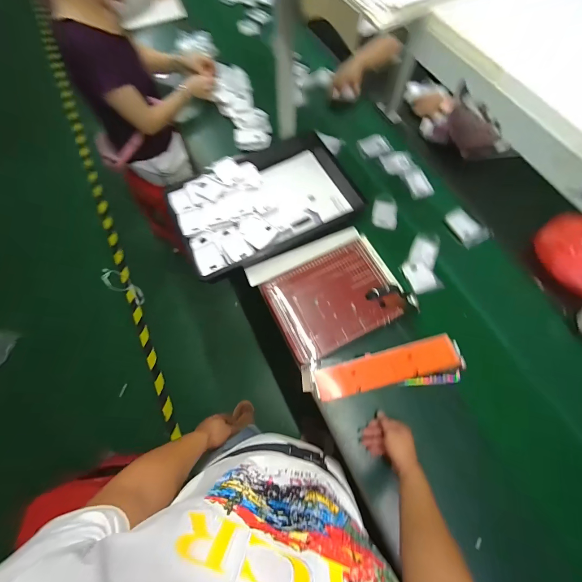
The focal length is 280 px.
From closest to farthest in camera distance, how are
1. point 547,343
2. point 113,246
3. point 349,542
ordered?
point 349,542
point 547,343
point 113,246

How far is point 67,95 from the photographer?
80.17 inches

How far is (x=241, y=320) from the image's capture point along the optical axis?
1.58 m

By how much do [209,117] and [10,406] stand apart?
1975mm

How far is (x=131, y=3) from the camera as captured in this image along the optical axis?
4.397 ft

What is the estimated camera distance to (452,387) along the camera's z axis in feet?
2.61

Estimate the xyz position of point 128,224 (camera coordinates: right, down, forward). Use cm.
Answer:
(-106.6, -43.5, 184.0)

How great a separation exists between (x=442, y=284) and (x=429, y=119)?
62.8 centimetres

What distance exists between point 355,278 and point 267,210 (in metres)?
0.34

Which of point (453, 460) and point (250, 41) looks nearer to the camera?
point (453, 460)

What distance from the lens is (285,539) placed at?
0.858 ft

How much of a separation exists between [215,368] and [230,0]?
1846 millimetres

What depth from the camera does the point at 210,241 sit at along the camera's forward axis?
2.784 ft

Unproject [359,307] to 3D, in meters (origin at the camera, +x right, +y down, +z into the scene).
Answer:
(0.186, 0.045, 0.760)

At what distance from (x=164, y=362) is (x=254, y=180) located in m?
1.11

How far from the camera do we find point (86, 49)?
0.86 metres

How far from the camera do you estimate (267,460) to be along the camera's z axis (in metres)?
0.42

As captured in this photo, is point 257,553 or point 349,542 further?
point 349,542

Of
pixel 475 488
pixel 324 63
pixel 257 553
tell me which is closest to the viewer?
pixel 257 553

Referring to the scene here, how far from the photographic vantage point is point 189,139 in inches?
47.45

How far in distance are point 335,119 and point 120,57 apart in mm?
777

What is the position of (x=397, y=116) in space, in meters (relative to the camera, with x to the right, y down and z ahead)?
(0.395, -0.651, 1.049)

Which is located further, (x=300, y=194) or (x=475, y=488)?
(x=300, y=194)
